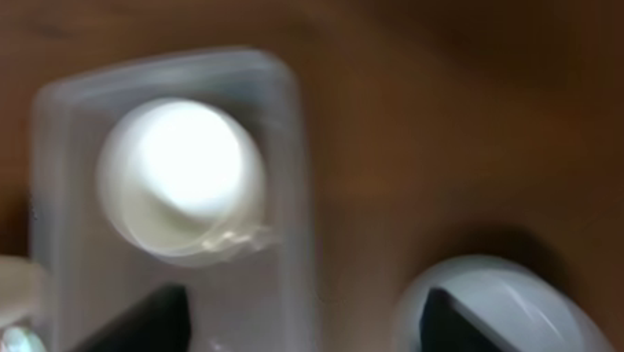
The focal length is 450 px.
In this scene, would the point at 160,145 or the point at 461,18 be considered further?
the point at 461,18

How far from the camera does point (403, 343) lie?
35.5cm

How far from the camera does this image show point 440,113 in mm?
366

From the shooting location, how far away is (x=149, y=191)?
1.149ft

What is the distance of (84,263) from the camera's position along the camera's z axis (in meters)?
0.419

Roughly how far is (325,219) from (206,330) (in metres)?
0.141

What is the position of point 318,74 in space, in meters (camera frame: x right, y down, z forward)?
(0.005, -0.089, 0.390)

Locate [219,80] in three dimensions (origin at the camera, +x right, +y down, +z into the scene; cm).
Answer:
(-8.6, -8.9, 40.9)

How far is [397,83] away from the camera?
1.231ft

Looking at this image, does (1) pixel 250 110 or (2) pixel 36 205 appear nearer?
(1) pixel 250 110

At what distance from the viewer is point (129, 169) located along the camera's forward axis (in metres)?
0.344

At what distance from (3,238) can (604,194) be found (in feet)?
1.777

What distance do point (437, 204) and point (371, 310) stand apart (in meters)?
0.100

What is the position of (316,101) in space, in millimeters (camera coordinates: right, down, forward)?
(4, -66, 388)

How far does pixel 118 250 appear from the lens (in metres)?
0.413

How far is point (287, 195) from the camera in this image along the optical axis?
0.384 metres

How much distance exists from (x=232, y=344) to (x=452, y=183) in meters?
0.227

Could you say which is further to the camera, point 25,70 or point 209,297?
point 25,70

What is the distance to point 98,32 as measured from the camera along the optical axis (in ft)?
1.451

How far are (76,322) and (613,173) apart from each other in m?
0.474

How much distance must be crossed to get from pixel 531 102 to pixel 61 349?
18.31 inches
